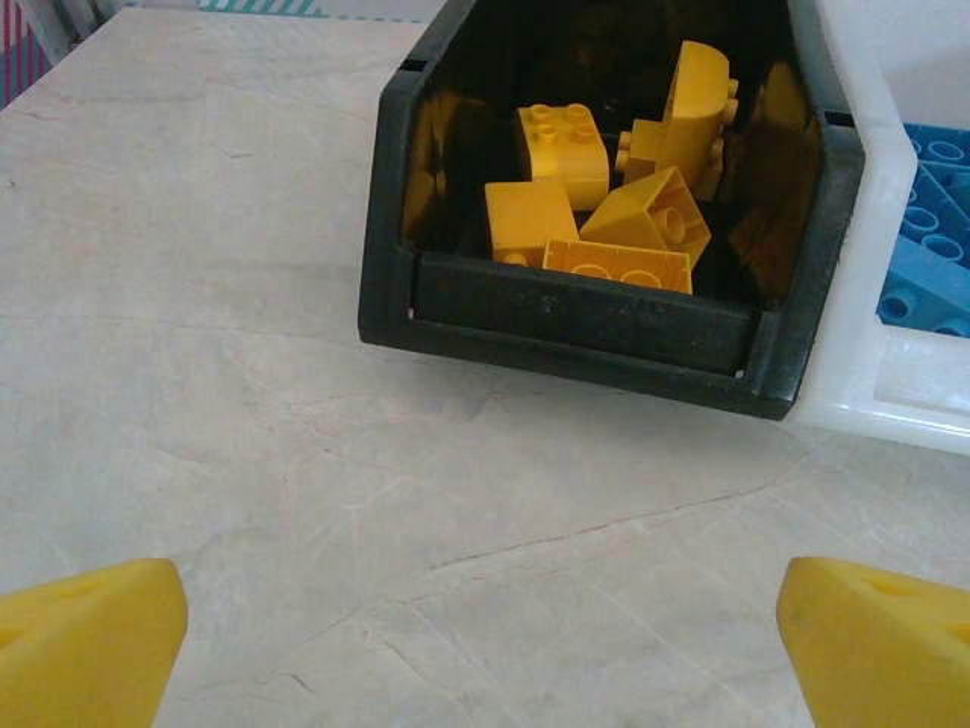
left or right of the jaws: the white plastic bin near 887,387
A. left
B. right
B

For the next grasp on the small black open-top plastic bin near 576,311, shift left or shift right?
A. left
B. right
B

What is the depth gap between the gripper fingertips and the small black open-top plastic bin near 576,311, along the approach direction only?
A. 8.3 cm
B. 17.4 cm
A

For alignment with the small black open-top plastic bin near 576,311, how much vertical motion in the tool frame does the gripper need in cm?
Up 1.5 cm

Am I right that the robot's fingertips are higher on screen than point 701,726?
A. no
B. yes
B

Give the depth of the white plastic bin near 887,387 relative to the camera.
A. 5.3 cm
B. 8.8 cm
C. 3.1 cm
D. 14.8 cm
D

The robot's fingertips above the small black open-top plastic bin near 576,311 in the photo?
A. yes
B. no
B

